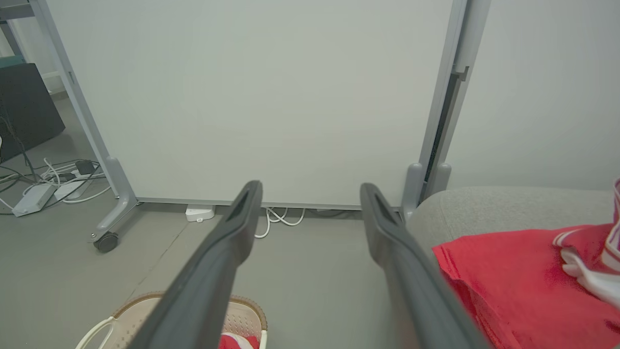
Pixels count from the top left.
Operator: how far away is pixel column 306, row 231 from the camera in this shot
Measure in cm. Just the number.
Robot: 82
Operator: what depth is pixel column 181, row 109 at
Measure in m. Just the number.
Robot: 0.68
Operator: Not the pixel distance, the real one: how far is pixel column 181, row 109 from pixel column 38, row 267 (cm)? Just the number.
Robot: 66
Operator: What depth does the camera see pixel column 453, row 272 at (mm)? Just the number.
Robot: 283
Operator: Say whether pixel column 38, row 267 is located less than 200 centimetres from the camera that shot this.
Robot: Yes
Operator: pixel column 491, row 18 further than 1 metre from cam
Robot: No
